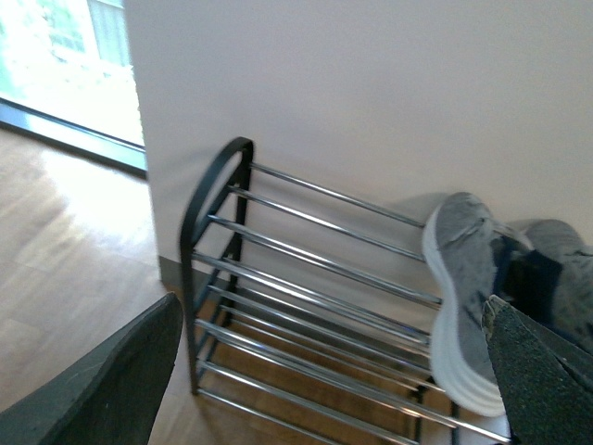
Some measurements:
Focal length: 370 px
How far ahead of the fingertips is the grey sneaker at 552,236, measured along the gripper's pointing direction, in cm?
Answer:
28 centimetres
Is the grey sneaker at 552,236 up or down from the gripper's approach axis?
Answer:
down
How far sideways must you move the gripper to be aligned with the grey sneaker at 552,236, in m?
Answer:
0.29 metres right
